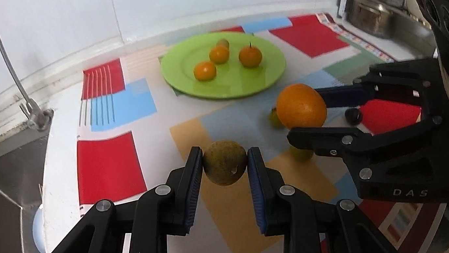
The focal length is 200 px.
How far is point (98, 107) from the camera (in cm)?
27.8
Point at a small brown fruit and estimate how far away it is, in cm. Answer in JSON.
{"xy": [224, 42], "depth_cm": 38.0}
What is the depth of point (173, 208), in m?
0.07
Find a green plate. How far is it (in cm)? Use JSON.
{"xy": [253, 89], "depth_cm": 28.4}
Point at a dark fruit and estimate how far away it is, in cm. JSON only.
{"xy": [354, 116], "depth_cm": 23.4}
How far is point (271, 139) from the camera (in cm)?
23.7
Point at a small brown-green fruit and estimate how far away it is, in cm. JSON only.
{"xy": [224, 166], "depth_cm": 11.0}
